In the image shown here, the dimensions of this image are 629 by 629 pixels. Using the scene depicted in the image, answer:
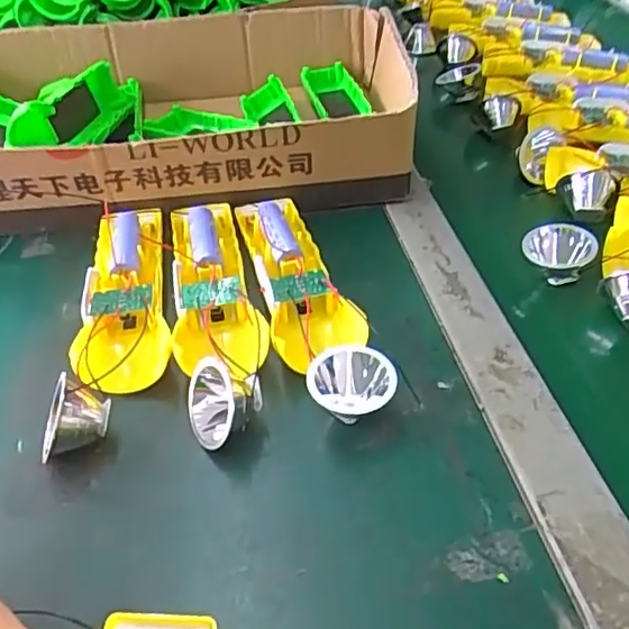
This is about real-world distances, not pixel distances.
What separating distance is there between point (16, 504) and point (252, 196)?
0.846ft

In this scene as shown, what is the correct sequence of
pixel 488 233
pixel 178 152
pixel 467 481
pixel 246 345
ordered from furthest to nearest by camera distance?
1. pixel 488 233
2. pixel 178 152
3. pixel 246 345
4. pixel 467 481

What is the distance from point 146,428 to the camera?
33.4 cm

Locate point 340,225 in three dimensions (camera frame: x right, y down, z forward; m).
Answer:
(0.020, -0.068, 0.481)

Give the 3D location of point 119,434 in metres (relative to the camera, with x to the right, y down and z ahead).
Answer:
(-0.101, 0.062, 0.331)

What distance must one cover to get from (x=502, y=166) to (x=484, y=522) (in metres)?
0.377

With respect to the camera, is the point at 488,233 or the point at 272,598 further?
the point at 488,233

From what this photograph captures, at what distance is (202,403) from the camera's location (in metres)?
0.324

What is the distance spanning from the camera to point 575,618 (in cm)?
25.5

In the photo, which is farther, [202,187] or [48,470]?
[202,187]

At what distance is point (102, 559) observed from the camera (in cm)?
27.7

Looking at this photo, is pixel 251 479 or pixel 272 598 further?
pixel 251 479

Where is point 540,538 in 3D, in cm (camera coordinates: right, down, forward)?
(10.0, 9.9, 28.0)

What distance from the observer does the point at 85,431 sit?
0.313 metres

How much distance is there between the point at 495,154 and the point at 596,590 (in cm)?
41.8

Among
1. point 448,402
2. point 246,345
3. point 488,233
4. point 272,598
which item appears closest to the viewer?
point 272,598

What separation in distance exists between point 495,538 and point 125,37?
1.741 feet

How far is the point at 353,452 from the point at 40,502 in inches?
5.95

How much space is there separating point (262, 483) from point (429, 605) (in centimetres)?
9.5

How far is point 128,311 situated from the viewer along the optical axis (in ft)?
1.196

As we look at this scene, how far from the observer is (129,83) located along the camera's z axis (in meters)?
0.589

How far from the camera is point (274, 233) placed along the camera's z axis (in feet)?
1.335

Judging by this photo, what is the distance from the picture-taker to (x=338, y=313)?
1.227 feet
